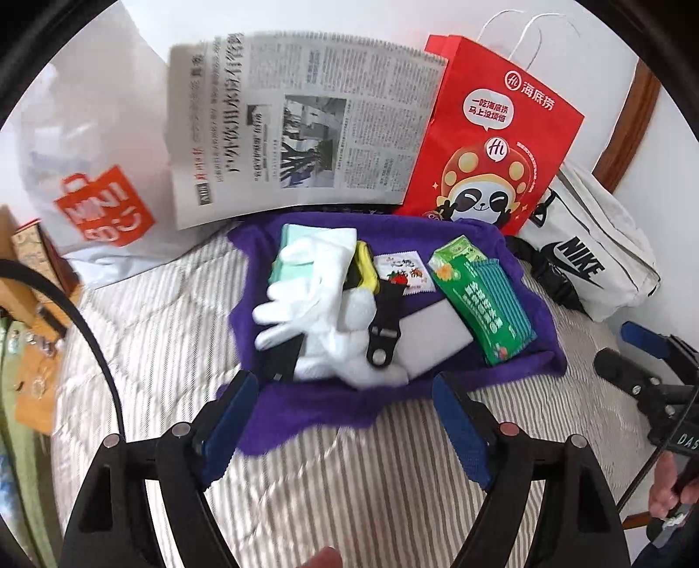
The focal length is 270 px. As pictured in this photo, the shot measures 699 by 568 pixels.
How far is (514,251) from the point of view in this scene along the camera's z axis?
1.256ft

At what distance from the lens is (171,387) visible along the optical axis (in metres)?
0.20

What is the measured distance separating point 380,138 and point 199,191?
19.0 cm

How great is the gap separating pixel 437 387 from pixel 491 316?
0.19 meters

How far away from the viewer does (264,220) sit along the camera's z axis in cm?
27.5

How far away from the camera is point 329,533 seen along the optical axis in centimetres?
15.3

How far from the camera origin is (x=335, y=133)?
0.23 m

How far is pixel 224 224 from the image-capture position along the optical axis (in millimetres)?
307

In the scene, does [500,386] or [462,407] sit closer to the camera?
[462,407]

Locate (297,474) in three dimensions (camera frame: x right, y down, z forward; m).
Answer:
(-0.038, 0.136, 0.180)

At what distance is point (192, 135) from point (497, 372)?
0.36 m

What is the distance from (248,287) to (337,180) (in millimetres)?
153

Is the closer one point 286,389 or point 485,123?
point 286,389

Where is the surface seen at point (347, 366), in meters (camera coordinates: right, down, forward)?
(0.002, 0.050, 0.207)

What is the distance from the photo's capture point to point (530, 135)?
0.23m

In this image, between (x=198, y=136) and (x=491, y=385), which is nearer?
(x=198, y=136)

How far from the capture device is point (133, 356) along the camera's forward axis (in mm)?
203

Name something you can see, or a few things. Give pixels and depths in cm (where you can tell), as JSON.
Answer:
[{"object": "green snack packet", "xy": [476, 297], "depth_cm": 26.0}, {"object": "white plastic bag", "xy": [88, 175]}, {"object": "red paper bag", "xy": [494, 136], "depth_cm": 24.4}, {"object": "newspaper", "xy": [297, 122], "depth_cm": 21.8}, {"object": "white Nike bag", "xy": [586, 258]}, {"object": "black strap clip", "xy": [382, 337], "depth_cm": 21.8}]
